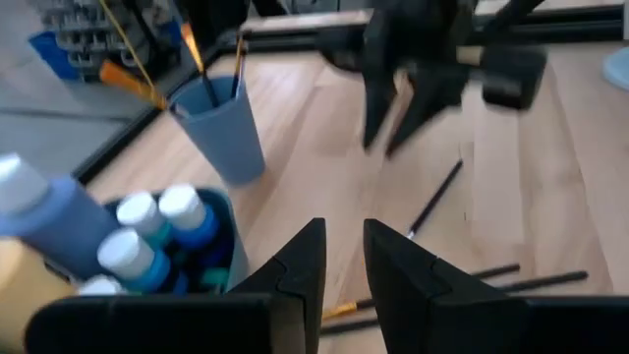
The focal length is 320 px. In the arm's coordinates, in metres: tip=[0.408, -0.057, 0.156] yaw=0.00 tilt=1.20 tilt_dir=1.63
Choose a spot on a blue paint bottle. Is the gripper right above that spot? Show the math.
Blue paint bottle: pixel (141, 265)
Spot straight below the gripper: below the picture
Gap right in the picture ≈ -0.137 m
Gap up in the picture ≈ 0.047 m
Picture right, in the arm's axes = (cos(yaw), sin(yaw)) = (cos(0.00), sin(0.00)) = (1.000, 0.000)
Picture up, in the arm's axes = (-sin(yaw), cos(yaw)) = (0.000, 1.000)
Move = gap right × picture right + gap up × picture up = -0.137 × (1.000, 0.000) + 0.047 × (0.000, 1.000) = (-0.137, 0.047) m
Goal = tip + move = (0.408, -0.057) + (-0.137, 0.047) = (0.271, -0.010) m
Distance to move = √((-0.137)² + 0.047²) = 0.145 m
Lined up (within 0.02 m)? 0.145 ≥ 0.02, so no
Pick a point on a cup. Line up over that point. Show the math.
Cup: pixel (219, 127)
Spot straight below the gripper: below the picture
Gap right in the picture ≈ -0.117 m
Gap up in the picture ≈ 0.196 m
Picture right, in the arm's axes = (cos(yaw), sin(yaw)) = (cos(0.00), sin(0.00)) = (1.000, 0.000)
Picture up, in the arm's axes = (-sin(yaw), cos(yaw)) = (0.000, 1.000)
Move = gap right × picture right + gap up × picture up = -0.117 × (1.000, 0.000) + 0.196 × (0.000, 1.000) = (-0.117, 0.196) m
Goal = tip + move = (0.408, -0.057) + (-0.117, 0.196) = (0.291, 0.139) m
Distance to move = √((-0.117)² + 0.196²) = 0.228 m
Lined up already (within 0.02 m)? 0.228 ≥ 0.02, so no
